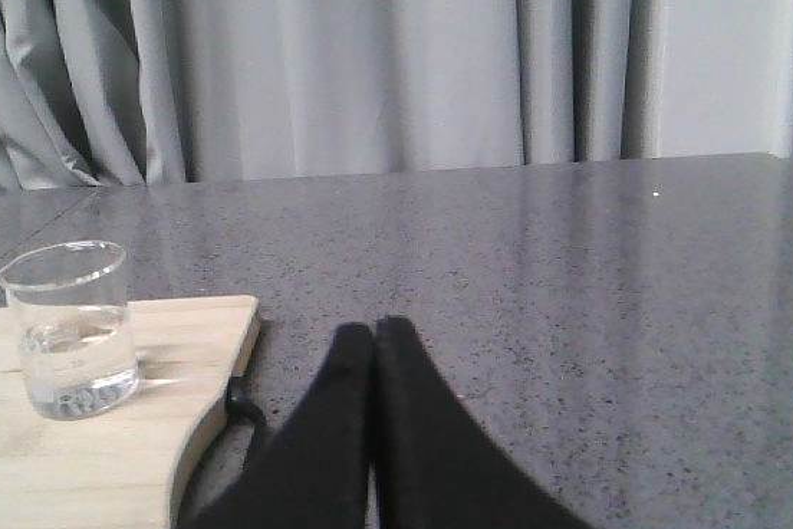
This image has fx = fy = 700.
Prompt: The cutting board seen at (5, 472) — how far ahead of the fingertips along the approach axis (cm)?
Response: 10.8 cm

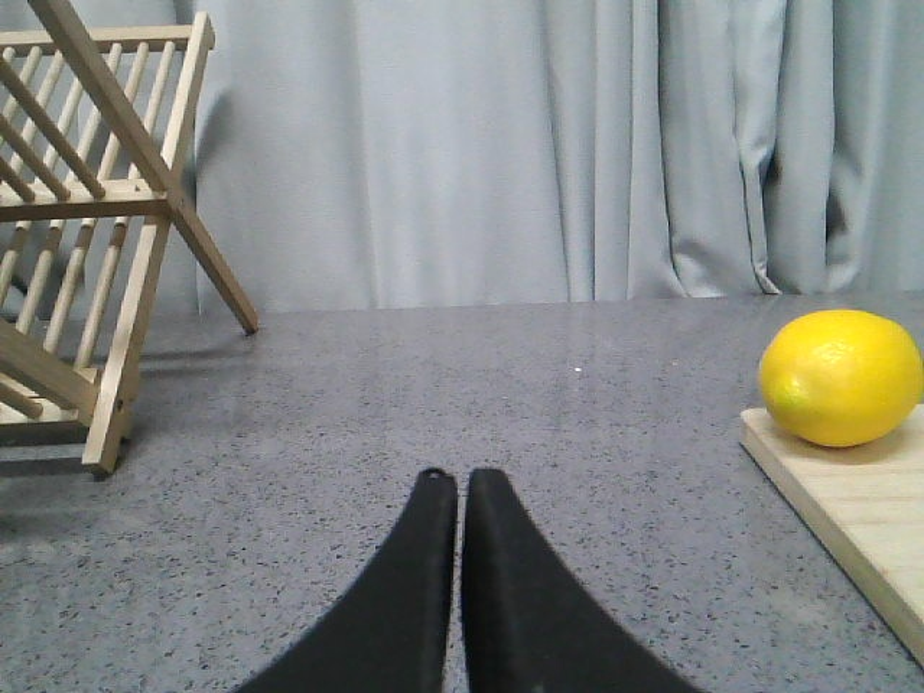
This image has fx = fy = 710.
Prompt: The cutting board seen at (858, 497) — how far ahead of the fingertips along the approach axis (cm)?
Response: 15.8 cm

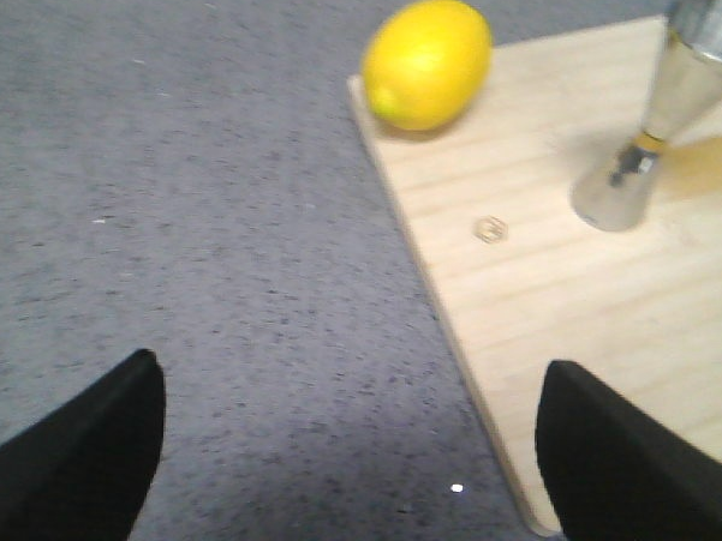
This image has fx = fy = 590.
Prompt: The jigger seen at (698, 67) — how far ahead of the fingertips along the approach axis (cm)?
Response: 13.9 cm

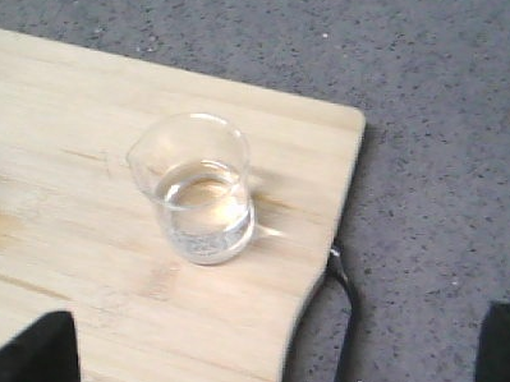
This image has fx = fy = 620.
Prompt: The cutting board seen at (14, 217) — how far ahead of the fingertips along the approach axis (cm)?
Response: 19.0 cm

